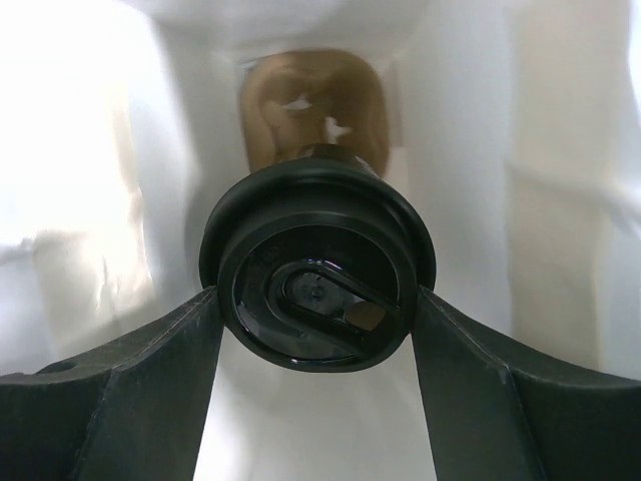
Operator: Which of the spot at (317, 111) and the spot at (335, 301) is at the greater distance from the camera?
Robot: The spot at (317, 111).
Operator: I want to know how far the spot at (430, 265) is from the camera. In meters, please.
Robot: 0.142 m.
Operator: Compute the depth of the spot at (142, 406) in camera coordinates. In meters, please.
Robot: 0.079 m.
